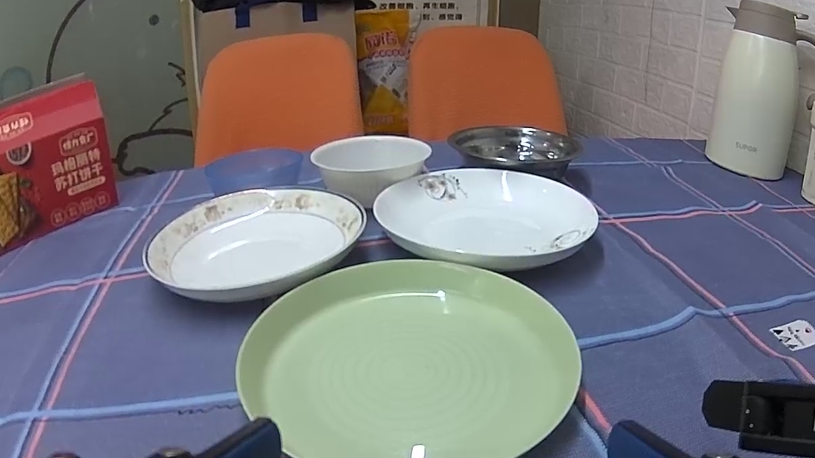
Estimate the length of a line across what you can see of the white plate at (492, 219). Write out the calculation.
Actual size ≈ 17.3 cm
Edge pixels: (375, 202), (593, 233)
Apparent size = √((593 − 375)² + (233 − 202)²) = 220 px
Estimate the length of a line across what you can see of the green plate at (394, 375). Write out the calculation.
Actual size ≈ 17.2 cm
Edge pixels: (236, 376), (580, 376)
Apparent size = 580 − 236 = 344 px
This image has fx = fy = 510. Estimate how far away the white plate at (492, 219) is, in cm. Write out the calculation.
Distance = focal length × actual size / apparent size = 510 × 17.3 / 220 = 40.1 cm
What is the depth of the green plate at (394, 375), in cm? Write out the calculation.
Distance = focal length × actual size / apparent size = 510 × 17.2 / 344 = 25.5 cm
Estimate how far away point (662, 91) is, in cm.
91.9
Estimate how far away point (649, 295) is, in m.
0.338
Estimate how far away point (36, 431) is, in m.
0.203
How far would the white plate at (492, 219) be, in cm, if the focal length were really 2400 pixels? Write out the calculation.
Distance = focal length × actual size / apparent size = 2400 × 17.3 / 220 = 188.7 cm
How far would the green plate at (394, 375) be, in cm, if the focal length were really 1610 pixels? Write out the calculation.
Distance = focal length × actual size / apparent size = 1610 × 17.2 / 344 = 80.5 cm
